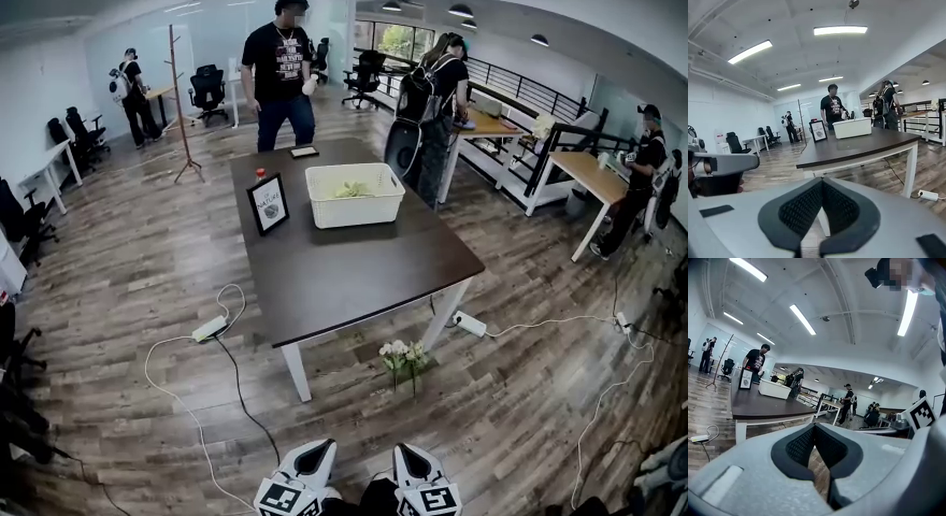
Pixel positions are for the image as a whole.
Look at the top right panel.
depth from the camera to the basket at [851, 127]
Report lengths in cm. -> In camera coordinates, the basket at [851, 127] has a depth of 85.5cm.
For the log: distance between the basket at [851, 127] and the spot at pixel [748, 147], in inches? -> A straight line from the basket at [851, 127] to the spot at pixel [748, 147] would be 166.7in long.
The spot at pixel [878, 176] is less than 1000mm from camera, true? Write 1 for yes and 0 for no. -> 0
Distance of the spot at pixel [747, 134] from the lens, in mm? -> Seen from the camera, the spot at pixel [747, 134] lies at a depth of 3859mm.
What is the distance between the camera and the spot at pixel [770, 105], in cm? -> From where the picture was taken, the spot at pixel [770, 105] is about 607.8cm away.
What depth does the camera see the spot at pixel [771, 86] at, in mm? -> From where the picture was taken, the spot at pixel [771, 86] is about 5407mm away.
